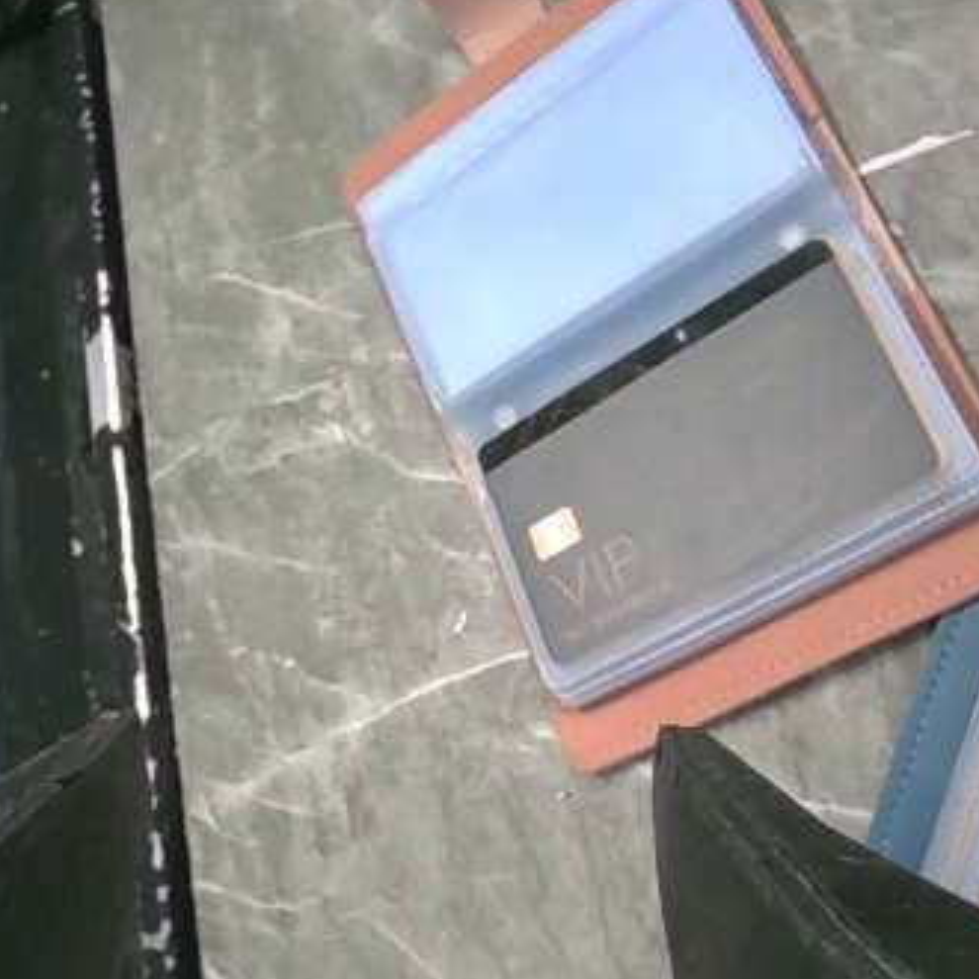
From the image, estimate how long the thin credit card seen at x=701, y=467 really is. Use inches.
3.4 in

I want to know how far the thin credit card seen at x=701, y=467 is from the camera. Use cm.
25.6 cm

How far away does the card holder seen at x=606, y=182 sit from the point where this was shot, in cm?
27.5 cm

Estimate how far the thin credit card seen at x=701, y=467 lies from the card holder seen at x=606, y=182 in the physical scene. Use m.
0.068 m

